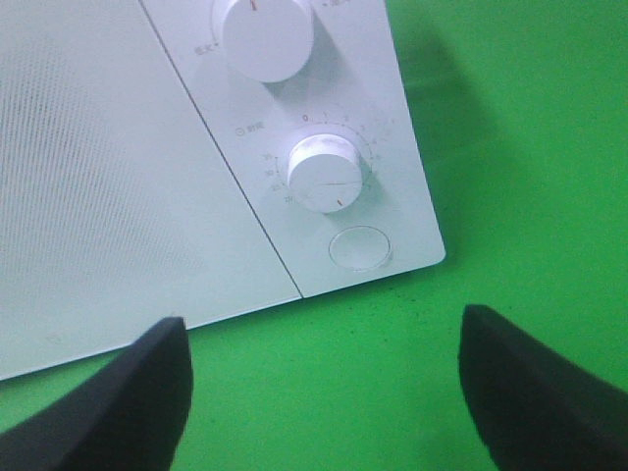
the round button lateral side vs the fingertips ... right
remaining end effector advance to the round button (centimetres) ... 16
